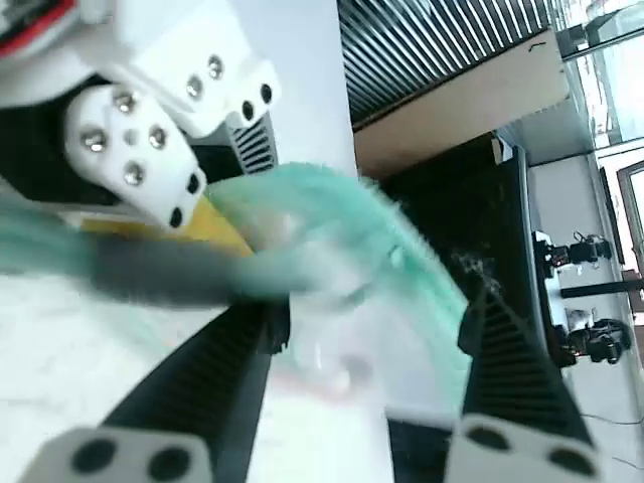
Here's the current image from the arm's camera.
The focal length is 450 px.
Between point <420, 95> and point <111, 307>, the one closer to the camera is point <111, 307>.
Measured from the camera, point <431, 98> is 1.037m away.
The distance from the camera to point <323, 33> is 0.591m.
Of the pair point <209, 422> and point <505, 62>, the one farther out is point <505, 62>.
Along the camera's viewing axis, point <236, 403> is 0.092m out.
